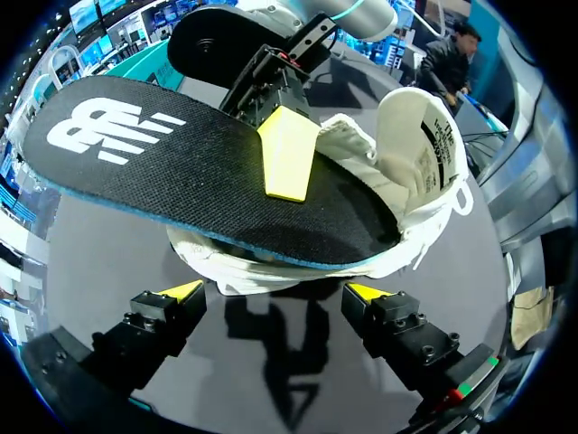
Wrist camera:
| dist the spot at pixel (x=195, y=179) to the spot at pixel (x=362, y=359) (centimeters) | 20.9 |
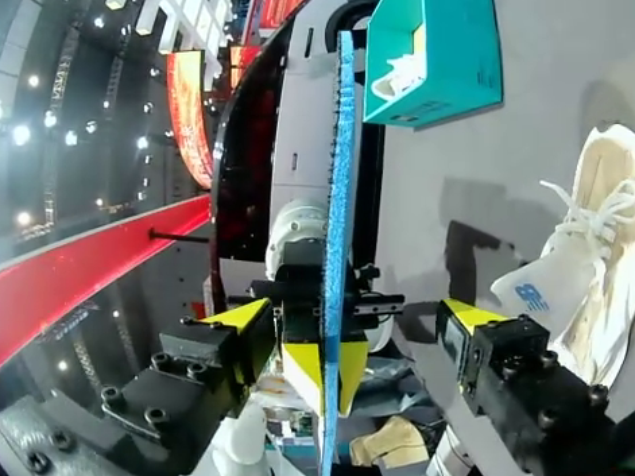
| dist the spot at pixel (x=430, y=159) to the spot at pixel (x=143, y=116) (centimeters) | 612.5 |
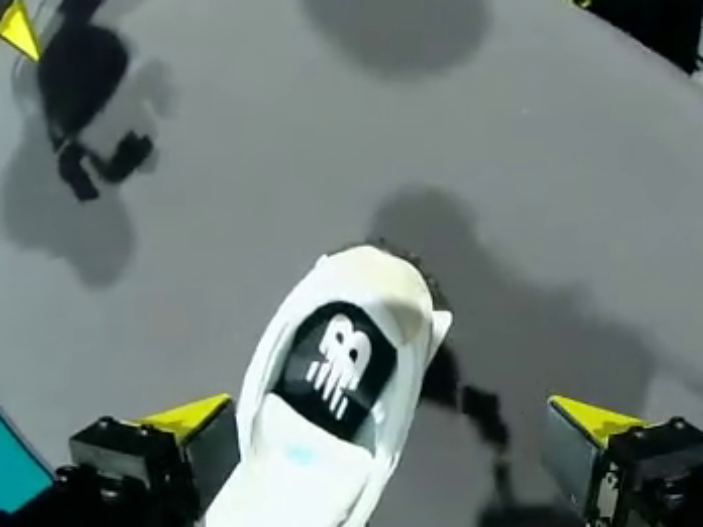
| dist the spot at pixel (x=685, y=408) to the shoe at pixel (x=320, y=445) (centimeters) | 27.7 |
